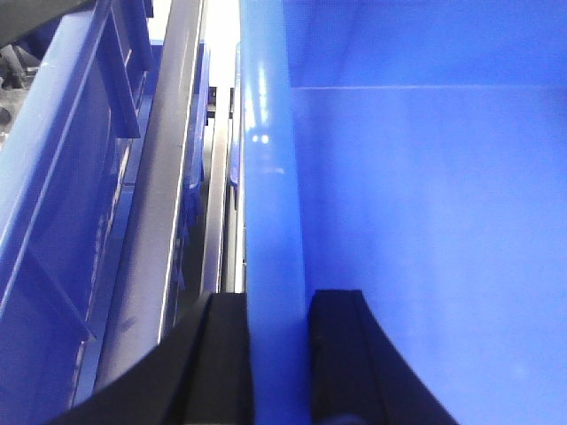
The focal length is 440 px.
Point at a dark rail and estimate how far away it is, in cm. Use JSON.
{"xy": [164, 185], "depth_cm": 35.5}
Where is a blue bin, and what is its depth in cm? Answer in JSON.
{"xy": [417, 230], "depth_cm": 28.9}
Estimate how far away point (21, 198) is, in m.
0.159
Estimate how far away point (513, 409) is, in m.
0.250
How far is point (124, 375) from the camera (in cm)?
7.5
